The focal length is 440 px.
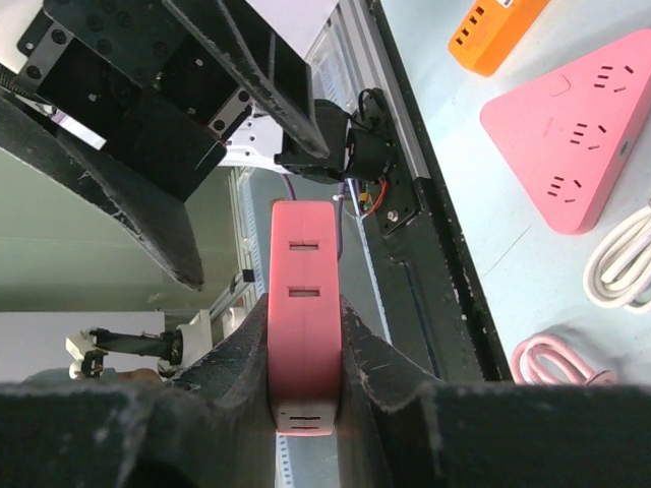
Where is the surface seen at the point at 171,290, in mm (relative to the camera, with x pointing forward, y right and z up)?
(2144, -769, -230)

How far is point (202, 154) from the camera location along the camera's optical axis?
0.23 meters

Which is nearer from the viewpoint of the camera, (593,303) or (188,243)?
(188,243)

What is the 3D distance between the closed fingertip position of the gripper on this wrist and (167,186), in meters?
0.12

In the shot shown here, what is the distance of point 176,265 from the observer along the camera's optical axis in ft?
0.55

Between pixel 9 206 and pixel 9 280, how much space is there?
429mm

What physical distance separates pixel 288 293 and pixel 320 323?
0.035ft

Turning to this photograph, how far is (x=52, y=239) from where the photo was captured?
1727 millimetres

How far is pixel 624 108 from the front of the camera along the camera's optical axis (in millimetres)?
317

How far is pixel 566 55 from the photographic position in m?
0.39

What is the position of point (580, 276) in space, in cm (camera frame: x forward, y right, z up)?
(36.5, 20.9, -2.6)

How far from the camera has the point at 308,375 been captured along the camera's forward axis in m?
0.10

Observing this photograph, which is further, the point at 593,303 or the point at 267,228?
the point at 267,228

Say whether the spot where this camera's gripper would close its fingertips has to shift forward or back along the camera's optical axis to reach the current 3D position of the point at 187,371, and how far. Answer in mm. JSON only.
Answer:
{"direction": "back", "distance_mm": 74}

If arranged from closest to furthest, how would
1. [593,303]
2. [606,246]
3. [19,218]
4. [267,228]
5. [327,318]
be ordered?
[327,318]
[606,246]
[593,303]
[267,228]
[19,218]

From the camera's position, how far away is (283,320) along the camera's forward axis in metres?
0.10

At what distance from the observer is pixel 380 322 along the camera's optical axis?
0.57m

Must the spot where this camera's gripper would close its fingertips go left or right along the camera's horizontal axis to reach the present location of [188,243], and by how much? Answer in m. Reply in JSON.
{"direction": "left", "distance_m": 0.055}

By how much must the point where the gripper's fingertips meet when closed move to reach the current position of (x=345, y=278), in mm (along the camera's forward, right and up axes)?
(498, 35, -33)

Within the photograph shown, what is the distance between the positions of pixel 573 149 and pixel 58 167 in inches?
13.64

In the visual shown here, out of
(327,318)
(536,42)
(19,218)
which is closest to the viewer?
(327,318)

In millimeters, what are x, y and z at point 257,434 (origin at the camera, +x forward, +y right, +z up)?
(73, -11, -32)

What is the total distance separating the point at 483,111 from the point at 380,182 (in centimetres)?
19.1

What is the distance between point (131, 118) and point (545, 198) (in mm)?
311

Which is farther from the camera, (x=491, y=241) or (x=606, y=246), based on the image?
(x=491, y=241)

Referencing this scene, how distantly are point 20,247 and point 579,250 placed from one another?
6.487 ft

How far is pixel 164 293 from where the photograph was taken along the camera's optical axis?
2.17 m
